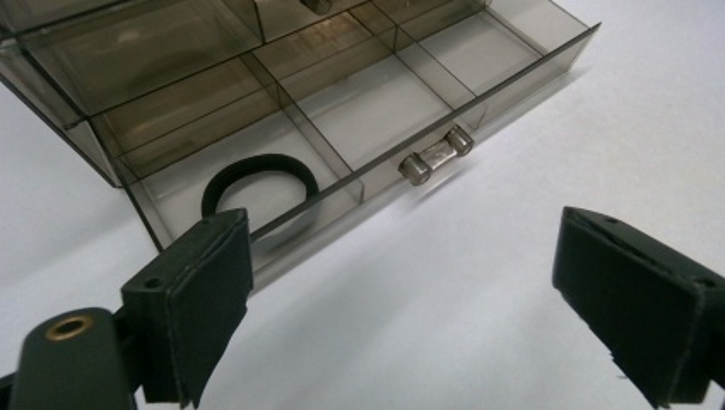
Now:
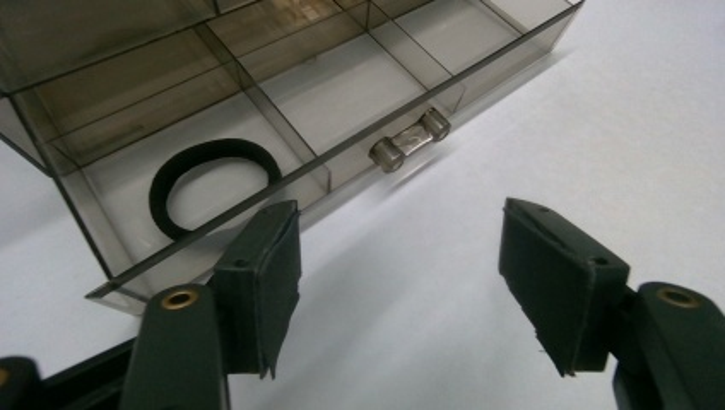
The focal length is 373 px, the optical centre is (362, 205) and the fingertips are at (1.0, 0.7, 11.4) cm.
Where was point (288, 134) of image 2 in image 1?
[324, 149]
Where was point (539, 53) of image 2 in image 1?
[557, 72]
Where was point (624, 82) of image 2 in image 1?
[641, 99]
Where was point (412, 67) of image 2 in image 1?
[436, 86]
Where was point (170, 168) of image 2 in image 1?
[218, 180]
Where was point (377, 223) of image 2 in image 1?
[404, 232]
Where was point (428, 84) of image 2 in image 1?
[452, 103]
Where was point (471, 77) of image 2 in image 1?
[493, 97]
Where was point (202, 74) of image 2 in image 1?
[246, 96]
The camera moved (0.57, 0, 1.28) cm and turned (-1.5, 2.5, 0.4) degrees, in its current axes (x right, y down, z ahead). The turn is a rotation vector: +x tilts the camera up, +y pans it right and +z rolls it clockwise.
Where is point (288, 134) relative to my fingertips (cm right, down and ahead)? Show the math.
Same point in image 1: (324, 149)
Lens distortion: small
Without the rotation = (324, 149) rotated by (1.5, -2.5, -0.4) degrees = (307, 139)
Parallax in x = 307 - 288 = 19 px
Pixels from centre = 307 - 362 = -55 px
Depth = (focal length * move right - pixels from centre * move ahead) / parallax = (373 * 0.57 - (-55) * 1.28) / 19 = (212.61 - (-70.4)) / 19 = 283.01 / 19 = 14.9 cm
Right of the camera = (x - centre x) * depth / focal length = (288 - 362) * 14.9 / 373 = -3.0 cm
Down from the camera = (y - centre y) * depth / focal length = (134 - 205) * 14.9 / 373 = -2.8 cm
From the fingertips = (right, down, depth) - fingertips = (-3.0, -2.8, 14.9) - (1.0, 0.7, 11.4) = (-4.0, -3.5, 3.5) cm
Would the fingertips close on that exact spot? no
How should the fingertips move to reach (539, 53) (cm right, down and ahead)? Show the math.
Same point in image 1: (557, 72)
Lens distortion: small, but there's too little parallax to triangulate reliably
Depth: about 18.9 cm
Right of the camera = (x - centre x) * depth / focal length = (539 - 362) * 18.9 / 373 = 9.0 cm
Down from the camera = (y - centre y) * depth / focal length = (53 - 205) * 18.9 / 373 = -7.7 cm
From the fingertips = (right, down, depth) - fingertips = (9.0, -7.7, 18.9) - (1.0, 0.7, 11.4) = (8.0, -8.4, 7.5) cm
Would the fingertips close on that exact spot? no
